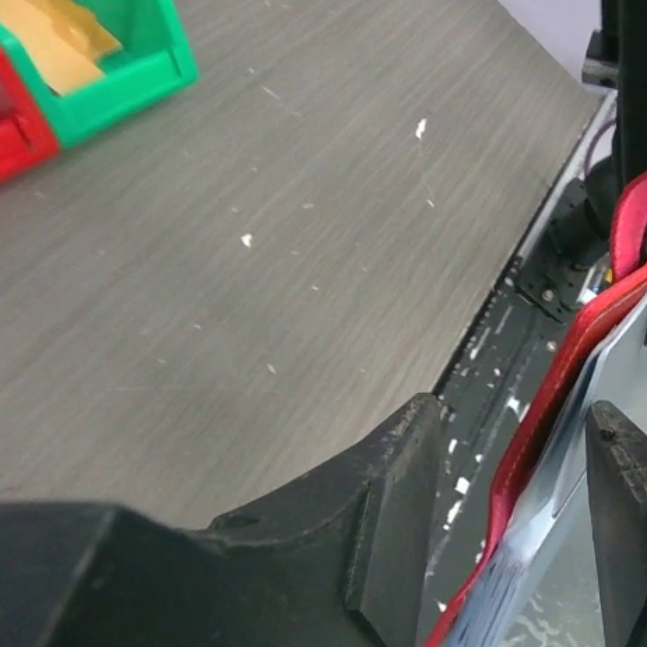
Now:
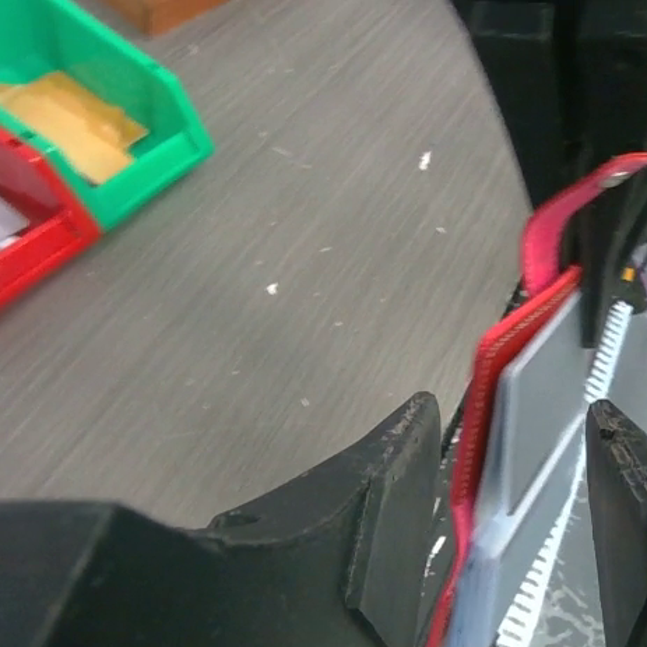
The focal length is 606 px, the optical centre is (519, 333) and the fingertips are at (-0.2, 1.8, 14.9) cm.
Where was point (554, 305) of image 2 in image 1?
[643, 288]
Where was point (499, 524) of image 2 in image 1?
[532, 523]
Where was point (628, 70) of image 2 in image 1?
out of view
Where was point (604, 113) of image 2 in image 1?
out of view
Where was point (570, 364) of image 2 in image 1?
[629, 359]
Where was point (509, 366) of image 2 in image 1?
[599, 346]
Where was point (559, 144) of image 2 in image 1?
out of view
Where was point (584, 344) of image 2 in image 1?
out of view
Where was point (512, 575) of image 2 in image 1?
[529, 578]
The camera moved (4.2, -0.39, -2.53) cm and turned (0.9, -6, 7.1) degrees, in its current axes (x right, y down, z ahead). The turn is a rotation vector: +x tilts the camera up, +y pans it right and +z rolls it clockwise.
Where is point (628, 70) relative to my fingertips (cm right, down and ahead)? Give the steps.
In image 1: out of view, so can't triangulate
Depth: about 15.3 cm
Right of the camera = (x - centre x) * depth / focal length = (628 - 519) * 15.3 / 606 = 2.8 cm
Down from the camera = (y - centre y) * depth / focal length = (70 - 333) * 15.3 / 606 = -6.6 cm
Offset = (right, down, depth) - fingertips = (2.8, -6.6, 15.3) - (-0.2, 1.8, 14.9) = (3.0, -8.4, 0.4) cm
Between the fingers? no
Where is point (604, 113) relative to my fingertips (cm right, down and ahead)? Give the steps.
In image 1: out of view, so can't triangulate
Depth: about 16.6 cm
Right of the camera = (x - centre x) * depth / focal length = (604 - 519) * 16.6 / 606 = 2.3 cm
Down from the camera = (y - centre y) * depth / focal length = (113 - 333) * 16.6 / 606 = -6.0 cm
Offset = (right, down, depth) - fingertips = (2.3, -6.0, 16.6) - (-0.2, 1.8, 14.9) = (2.5, -7.8, 1.7) cm
Between the fingers? no
